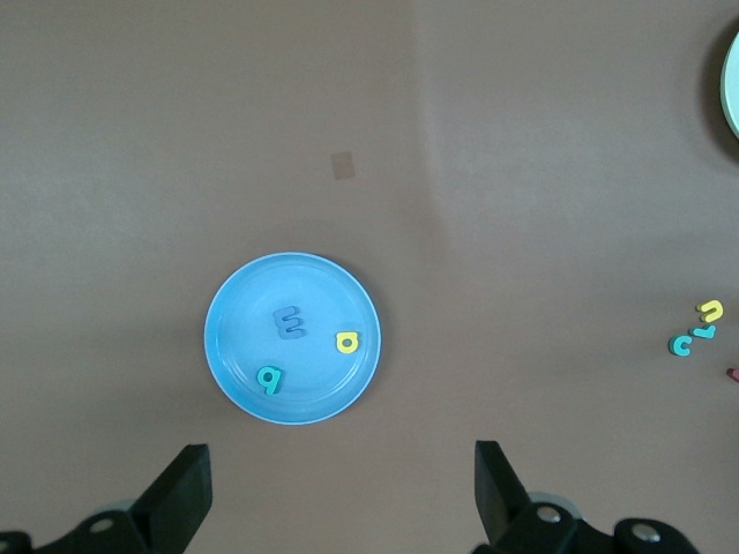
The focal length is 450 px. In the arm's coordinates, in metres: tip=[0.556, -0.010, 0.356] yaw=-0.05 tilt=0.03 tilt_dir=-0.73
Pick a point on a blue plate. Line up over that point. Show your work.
Blue plate: pixel (293, 339)
Going straight down, the gripper lands at: (358, 303)
Offset right in the image ≈ -0.077 m
Offset up in the image ≈ -0.041 m
Image right, in the arm's axes = (cos(yaw), sin(yaw)) = (cos(-0.05), sin(-0.05)) = (0.999, -0.050)
Image up, in the arm's axes = (-sin(yaw), cos(yaw)) = (0.050, 0.999)
Move = offset right × image right + offset up × image up = -0.077 × (0.999, -0.050) + (-0.041) × (0.050, 0.999) = (-0.079, -0.037) m
New position = tip + move = (0.556, -0.010) + (-0.079, -0.037) = (0.477, -0.047) m
Distance to move = √((-0.079)² + (-0.037)²) = 0.087 m
Lined up before moving (within 0.02 m)? 0.087 ≥ 0.02, so no
